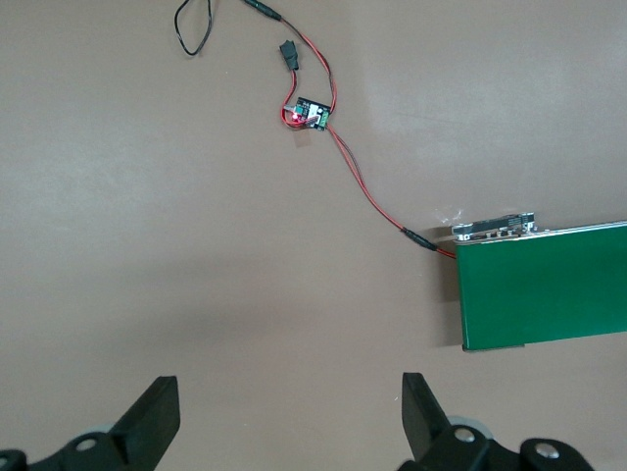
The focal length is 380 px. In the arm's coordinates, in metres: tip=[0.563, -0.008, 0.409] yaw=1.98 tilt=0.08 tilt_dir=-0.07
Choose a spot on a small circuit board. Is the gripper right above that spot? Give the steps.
Small circuit board: at (306, 110)
Spot straight below the gripper: (319, 238)
Offset right in the picture ≈ -0.017 m
Offset up in the picture ≈ 0.185 m
Picture right, in the arm's axes = (cos(yaw), sin(yaw)) = (cos(1.98), sin(1.98)) = (-0.398, 0.917)
Picture up, in the arm's axes = (-sin(yaw), cos(yaw)) = (-0.917, -0.398)
Move = offset right × picture right + offset up × picture up = -0.017 × (-0.398, 0.917) + 0.185 × (-0.917, -0.398) = (-0.163, -0.089) m
Goal = tip + move = (0.563, -0.008) + (-0.163, -0.089) = (0.400, -0.097) m
Length of the move = √((-0.163)² + (-0.089)²) = 0.186 m
Lined up (within 0.02 m)? 0.186 ≥ 0.02, so no
